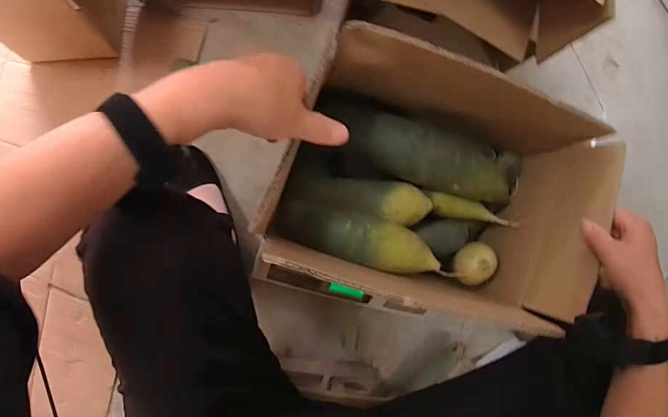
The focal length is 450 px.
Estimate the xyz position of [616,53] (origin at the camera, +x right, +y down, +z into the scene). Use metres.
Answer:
(0.713, -0.327, 0.885)

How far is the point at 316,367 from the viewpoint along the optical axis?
76.2cm

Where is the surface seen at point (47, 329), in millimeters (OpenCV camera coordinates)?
(-529, 261, 709)

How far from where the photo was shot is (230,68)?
0.276 metres

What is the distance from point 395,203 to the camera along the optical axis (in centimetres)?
52.5

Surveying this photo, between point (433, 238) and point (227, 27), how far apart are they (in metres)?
0.523

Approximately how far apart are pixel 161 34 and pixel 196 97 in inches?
23.36

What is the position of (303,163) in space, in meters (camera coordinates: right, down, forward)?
(-0.039, -0.057, 0.571)

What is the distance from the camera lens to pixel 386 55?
40.7 centimetres

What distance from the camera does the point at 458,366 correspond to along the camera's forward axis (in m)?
0.804

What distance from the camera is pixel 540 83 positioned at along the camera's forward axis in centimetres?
80.4

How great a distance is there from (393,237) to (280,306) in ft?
1.175

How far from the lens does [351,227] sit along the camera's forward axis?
1.585 ft

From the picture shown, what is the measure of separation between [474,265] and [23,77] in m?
0.850

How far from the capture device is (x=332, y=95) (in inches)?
22.08

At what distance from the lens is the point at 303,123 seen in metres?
0.322
